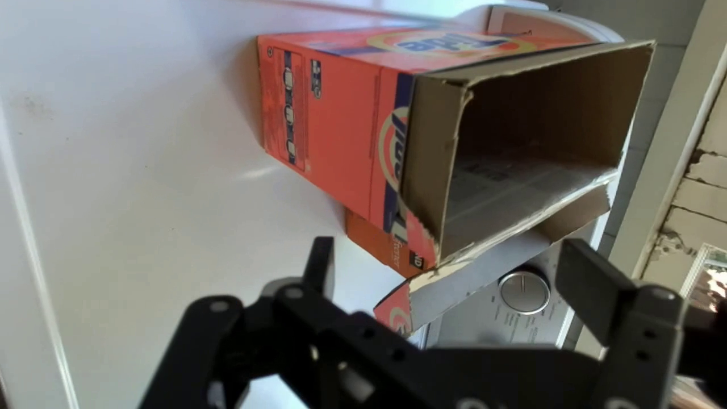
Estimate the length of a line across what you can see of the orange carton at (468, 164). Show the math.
Actual span ≈ 26.4 cm
Edge pixels: (289, 167), (617, 163)
Apparent span = √((617 − 289)² + (167 − 163)²) = 328 px
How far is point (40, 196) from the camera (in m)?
0.286
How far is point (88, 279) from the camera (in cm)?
32.5
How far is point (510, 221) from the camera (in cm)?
28.0
